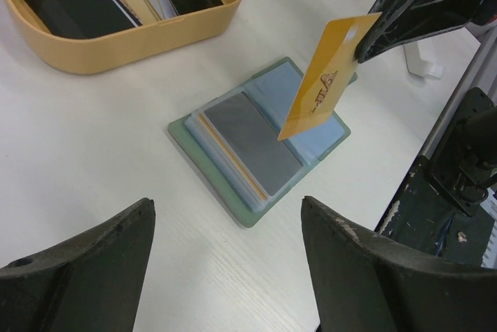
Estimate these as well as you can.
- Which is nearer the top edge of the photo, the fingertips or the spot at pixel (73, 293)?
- the fingertips
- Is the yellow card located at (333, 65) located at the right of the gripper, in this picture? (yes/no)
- yes
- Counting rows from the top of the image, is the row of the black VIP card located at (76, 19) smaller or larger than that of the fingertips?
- smaller
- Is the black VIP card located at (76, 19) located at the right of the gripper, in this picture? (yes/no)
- no
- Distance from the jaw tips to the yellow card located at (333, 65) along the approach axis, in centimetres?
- 8.1 centimetres
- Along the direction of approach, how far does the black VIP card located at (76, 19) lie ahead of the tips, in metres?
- 0.152 metres
